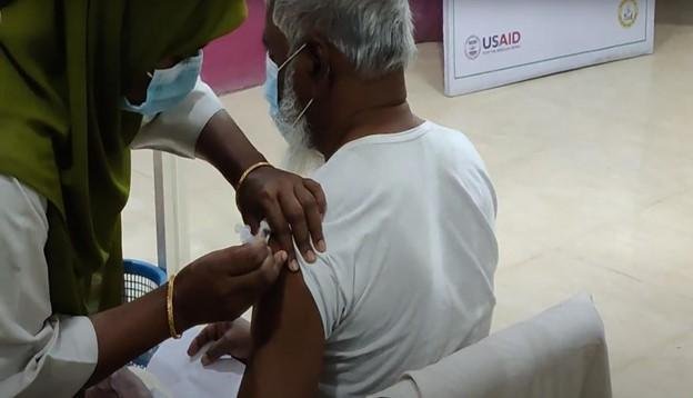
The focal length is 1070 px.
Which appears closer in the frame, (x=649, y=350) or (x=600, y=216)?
(x=649, y=350)

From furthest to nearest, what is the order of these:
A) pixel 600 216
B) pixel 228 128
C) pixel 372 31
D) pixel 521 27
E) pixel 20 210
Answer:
pixel 521 27 > pixel 600 216 > pixel 228 128 > pixel 372 31 > pixel 20 210

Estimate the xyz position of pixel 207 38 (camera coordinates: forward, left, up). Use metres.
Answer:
(1.52, 0.20, 0.23)

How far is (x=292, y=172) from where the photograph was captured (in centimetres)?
175

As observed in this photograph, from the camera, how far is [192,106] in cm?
189

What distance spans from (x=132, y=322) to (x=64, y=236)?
5.7 inches

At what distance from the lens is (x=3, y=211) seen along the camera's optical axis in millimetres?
1278

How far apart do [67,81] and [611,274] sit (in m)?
2.17

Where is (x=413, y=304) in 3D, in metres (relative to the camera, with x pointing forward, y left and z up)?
(1.51, -0.09, -0.15)

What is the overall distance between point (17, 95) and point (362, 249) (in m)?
0.49

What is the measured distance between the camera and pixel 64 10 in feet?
4.39

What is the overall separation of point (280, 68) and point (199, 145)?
322mm

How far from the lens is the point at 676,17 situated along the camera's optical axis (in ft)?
19.8

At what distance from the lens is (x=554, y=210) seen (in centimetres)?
358

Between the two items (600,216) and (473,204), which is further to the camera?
(600,216)

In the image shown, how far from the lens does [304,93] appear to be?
5.44 feet

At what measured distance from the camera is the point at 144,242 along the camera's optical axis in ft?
11.1

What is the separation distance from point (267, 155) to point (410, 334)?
2.56 metres

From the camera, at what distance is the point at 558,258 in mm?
3270

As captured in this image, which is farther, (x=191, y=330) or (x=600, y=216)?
(x=600, y=216)

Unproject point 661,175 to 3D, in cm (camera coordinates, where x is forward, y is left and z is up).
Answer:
(385, -113, 9)

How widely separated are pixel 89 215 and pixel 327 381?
43 cm

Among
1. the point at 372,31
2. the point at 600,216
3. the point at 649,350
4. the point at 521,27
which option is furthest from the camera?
the point at 521,27
